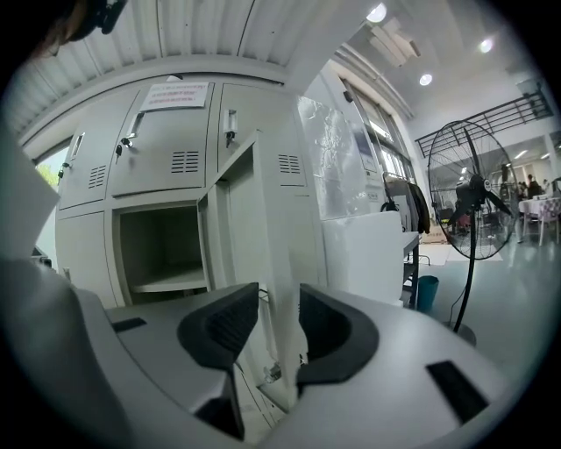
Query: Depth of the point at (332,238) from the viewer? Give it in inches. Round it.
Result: 16 in
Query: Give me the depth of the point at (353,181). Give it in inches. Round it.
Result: 26 in
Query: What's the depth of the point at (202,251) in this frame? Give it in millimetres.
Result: 276 mm
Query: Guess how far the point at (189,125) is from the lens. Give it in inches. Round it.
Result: 11 in
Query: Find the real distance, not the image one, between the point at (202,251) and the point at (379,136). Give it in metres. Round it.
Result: 3.64 m
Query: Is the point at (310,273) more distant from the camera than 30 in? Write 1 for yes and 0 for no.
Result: 0
